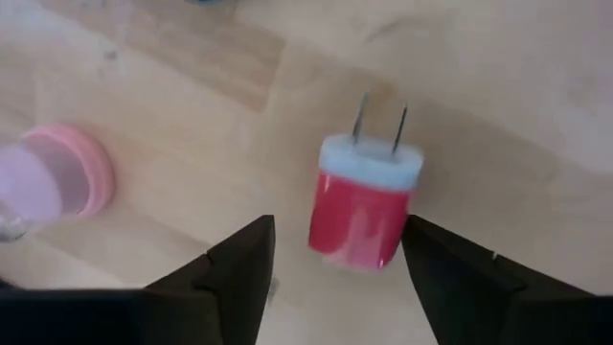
the red plug near (x=365, y=212) relative to gripper	0.6 cm right, 1.3 cm up, 1.4 cm back.
